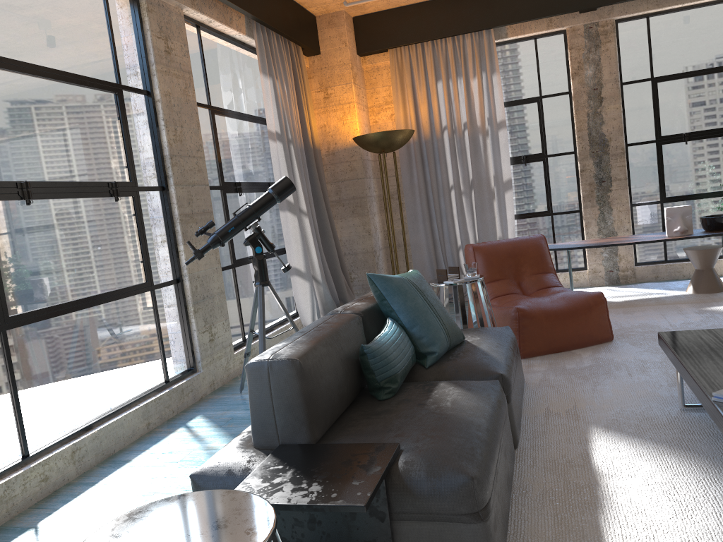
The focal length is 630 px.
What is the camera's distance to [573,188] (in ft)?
22.0

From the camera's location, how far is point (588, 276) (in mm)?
6702

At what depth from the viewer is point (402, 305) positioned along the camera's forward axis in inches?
117

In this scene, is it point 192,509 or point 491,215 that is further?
point 491,215

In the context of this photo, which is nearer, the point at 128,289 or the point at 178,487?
the point at 178,487

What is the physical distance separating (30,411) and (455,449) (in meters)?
2.13

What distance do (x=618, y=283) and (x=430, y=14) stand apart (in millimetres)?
3463

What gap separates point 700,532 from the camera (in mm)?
1972

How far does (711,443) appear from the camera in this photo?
2563 mm

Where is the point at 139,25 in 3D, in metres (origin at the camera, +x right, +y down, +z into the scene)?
(-1.43, -1.59, 4.05)

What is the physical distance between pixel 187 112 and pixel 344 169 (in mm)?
2573

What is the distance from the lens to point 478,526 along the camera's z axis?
1781mm

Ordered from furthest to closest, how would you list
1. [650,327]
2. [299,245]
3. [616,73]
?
[616,73]
[299,245]
[650,327]

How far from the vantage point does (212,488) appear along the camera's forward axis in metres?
2.01

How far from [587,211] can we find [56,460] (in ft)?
18.0

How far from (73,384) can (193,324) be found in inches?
43.6

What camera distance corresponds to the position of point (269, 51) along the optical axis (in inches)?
217

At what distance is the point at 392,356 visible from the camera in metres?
2.56

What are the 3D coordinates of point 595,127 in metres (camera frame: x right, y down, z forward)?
(2.42, -1.48, 6.47)

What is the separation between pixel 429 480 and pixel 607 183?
5.48 metres

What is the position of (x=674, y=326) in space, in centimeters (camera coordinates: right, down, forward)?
(228, 40, 456)

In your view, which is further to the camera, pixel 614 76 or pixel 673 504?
pixel 614 76

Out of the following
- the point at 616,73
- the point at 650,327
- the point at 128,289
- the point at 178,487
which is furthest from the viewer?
the point at 616,73
